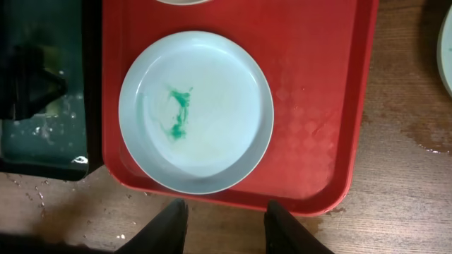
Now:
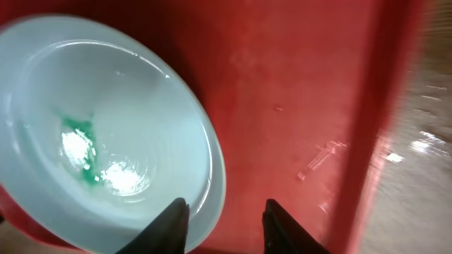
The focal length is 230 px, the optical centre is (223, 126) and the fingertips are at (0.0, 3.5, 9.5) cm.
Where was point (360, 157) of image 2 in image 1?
[349, 118]
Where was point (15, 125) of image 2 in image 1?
[137, 97]
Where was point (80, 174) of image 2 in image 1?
[170, 130]
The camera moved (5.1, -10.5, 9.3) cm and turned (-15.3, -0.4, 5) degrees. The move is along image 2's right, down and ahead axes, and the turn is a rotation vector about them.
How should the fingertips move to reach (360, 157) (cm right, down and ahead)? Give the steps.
Match in image 1: (349, 118)
Lens distortion: small
Corrected for the turn = (349, 118) rotated by (15.3, 0.4, -5) degrees = (354, 42)
Disparity in y = 42 − 157 = -115 px
Pixels from centre = 42 − 126 = -84 px
Depth = (focal length × move down − pixels from centre × move ahead) / disparity = (230 × (-10.5) − (-84) × 9.3) / (-115) = (-2415 − (-781.2)) / (-115) = -1633.8 / (-115) = 14.2 cm
Right of the camera = (x − centre x) × depth / focal length = (360 − 223) × 14.2 / 230 = 8.5 cm
Down from the camera = (y − centre y) × depth / focal length = (157 − 126) × 14.2 / 230 = 1.9 cm
From the fingertips = (right, down, depth) − fingertips = (8.5, 1.9, 14.2) − (0.0, 3.5, 9.5) = (8.5, -1.6, 4.7) cm
Would closing now pinch that exact spot? no
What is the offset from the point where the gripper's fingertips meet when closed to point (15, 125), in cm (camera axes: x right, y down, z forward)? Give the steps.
Match in image 1: (137, 97)
Lens distortion: small
Corrected for the turn = (137, 97) rotated by (15.3, 0.4, -5) degrees = (128, 39)
Disparity in x = 128 − 15 = 113 px
Pixels from centre = 128 − 223 = -95 px
Depth = (focal length × move right − pixels from centre × move ahead) / disparity = (230 × 5.1 − (-95) × 9.3) / 113 = (1173 − (-883.5)) / 113 = 2056.5 / 113 = 18.2 cm
Right of the camera ≈ -16.8 cm
Down from the camera ≈ 0.0 cm
From the fingertips = (right, down, depth) − fingertips = (-16.8, 0.0, 18.2) − (0.0, 3.5, 9.5) = (-16.8, -3.5, 8.7) cm
Would closing now pinch that exact spot? no
